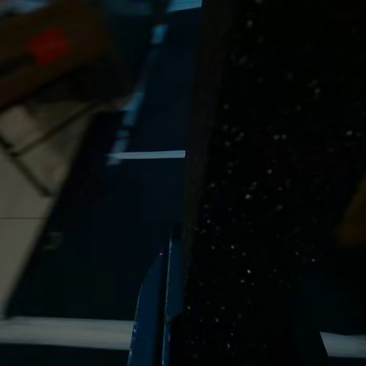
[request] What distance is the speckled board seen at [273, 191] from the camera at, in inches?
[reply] About 1.9 inches from the camera.
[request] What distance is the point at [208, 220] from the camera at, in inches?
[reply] About 2.0 inches from the camera.
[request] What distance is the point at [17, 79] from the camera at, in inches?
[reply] About 33.3 inches from the camera.
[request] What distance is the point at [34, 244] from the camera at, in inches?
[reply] About 39.7 inches from the camera.
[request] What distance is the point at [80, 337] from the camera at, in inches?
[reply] About 31.3 inches from the camera.
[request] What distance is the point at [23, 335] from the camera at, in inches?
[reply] About 32.9 inches from the camera.
